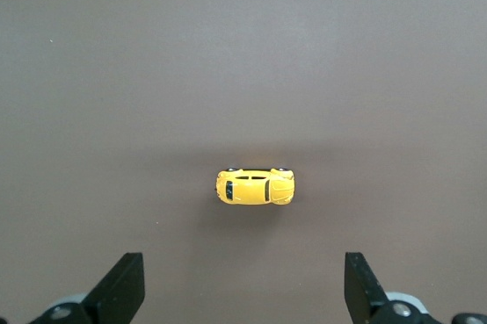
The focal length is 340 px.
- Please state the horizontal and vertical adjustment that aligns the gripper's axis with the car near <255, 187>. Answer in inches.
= 0.2 left, 1.3 down
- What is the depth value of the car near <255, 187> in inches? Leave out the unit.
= 17.2
